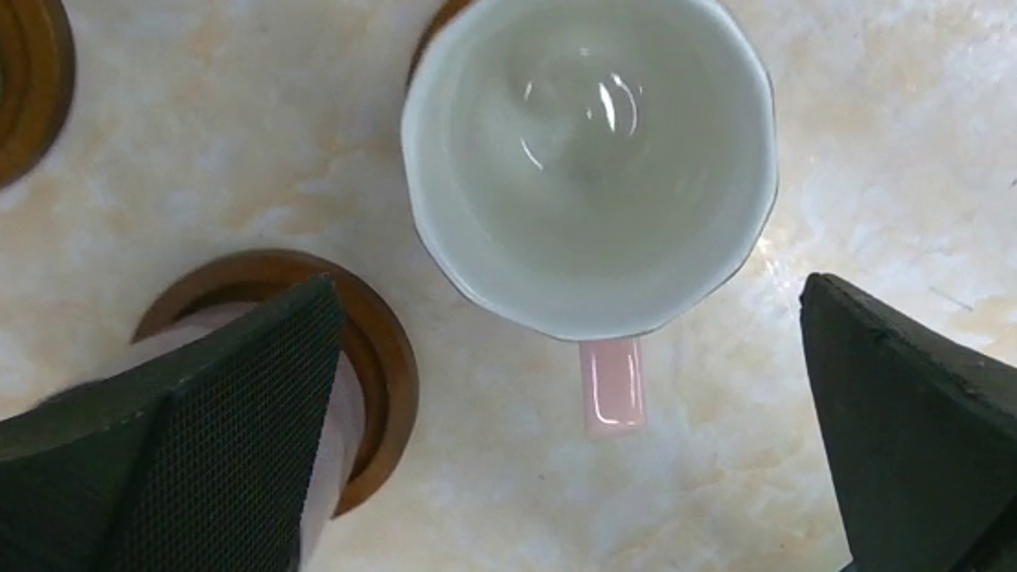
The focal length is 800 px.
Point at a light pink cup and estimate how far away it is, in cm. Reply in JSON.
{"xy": [587, 120], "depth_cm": 28.1}
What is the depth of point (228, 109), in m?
0.29
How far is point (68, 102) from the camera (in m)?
0.29
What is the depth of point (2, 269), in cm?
30.0
